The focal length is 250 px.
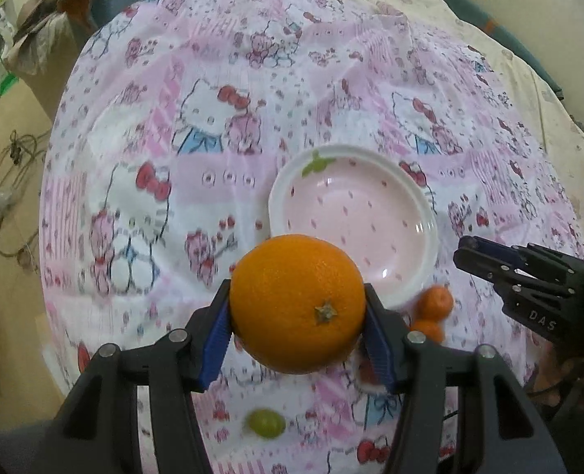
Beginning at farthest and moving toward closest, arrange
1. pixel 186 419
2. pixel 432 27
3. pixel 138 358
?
pixel 432 27 > pixel 138 358 > pixel 186 419

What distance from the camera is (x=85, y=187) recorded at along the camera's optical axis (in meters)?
0.209

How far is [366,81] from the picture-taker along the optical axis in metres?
0.366

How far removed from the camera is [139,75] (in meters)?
0.251

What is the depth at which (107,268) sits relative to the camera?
7.65 inches

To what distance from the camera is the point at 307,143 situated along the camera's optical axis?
0.981ft

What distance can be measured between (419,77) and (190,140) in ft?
1.430

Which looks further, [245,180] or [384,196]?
[384,196]

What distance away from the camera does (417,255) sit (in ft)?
0.879

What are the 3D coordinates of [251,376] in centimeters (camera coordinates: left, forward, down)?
(3.7, 20.3, 12.6)

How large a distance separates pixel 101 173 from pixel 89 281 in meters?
0.116

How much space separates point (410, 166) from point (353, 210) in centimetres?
12.5

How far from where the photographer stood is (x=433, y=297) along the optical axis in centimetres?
24.5

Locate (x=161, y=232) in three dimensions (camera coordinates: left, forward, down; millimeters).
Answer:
(126, 222, -3)

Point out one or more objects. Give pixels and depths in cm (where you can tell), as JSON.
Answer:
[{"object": "tan floor", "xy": [2, 288]}, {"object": "large orange", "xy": [297, 303], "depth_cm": 8.8}, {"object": "strawberry-pattern plate", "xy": [416, 210], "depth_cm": 28.9}]

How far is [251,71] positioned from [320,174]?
202mm

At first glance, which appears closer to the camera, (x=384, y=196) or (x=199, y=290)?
(x=199, y=290)

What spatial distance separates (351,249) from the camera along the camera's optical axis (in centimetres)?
27.4
